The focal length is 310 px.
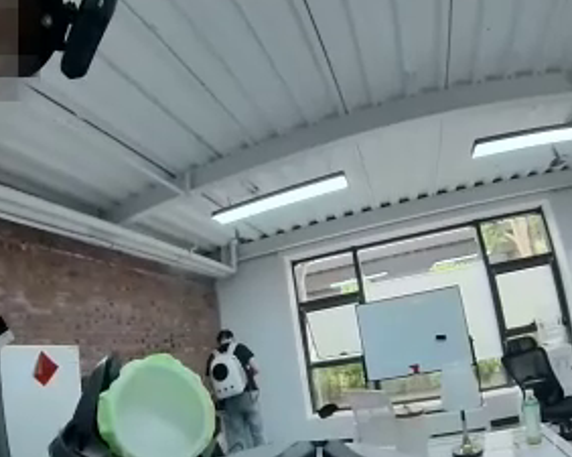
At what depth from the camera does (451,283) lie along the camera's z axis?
3.52 meters

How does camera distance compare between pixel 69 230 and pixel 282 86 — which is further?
pixel 69 230

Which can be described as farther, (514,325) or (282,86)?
(514,325)

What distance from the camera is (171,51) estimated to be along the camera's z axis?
1.57 m

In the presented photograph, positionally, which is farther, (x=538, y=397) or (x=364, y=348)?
(x=364, y=348)

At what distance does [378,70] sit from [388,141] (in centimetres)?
80.8

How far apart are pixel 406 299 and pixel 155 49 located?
121.06 inches

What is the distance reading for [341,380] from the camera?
367.4 cm

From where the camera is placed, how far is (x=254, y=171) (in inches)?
94.09

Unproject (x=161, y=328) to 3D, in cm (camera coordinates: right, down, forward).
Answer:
(-140.4, 105.6, 319.2)

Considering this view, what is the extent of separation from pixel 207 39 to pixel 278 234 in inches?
114.79

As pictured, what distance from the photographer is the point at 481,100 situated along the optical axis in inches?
72.11

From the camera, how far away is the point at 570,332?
2.69 metres

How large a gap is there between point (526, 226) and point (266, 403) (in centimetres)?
420.3

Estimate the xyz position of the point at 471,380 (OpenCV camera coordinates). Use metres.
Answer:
(0.701, 0.554, 0.936)

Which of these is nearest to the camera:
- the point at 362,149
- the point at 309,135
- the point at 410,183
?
the point at 309,135

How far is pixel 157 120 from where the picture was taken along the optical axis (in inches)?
79.30

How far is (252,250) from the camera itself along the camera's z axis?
4337 mm

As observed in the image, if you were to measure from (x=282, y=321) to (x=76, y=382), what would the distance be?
275.1 centimetres

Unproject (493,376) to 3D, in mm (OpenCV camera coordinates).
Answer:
(2530, 1721, 2935)

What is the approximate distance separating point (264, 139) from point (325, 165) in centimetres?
69.5

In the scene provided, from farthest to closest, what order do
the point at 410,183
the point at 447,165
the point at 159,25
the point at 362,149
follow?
the point at 410,183 > the point at 447,165 > the point at 362,149 > the point at 159,25

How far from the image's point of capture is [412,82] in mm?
1915
